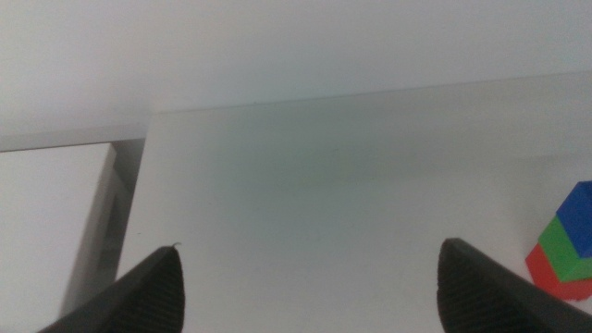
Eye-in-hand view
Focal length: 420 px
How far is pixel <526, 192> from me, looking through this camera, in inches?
21.6 inches
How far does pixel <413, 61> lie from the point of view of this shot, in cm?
64.6 centimetres
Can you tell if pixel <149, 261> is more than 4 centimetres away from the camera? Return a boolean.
true
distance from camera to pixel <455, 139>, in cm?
61.6 centimetres
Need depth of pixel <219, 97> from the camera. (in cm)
67.6 centimetres
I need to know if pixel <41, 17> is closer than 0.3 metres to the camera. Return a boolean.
false
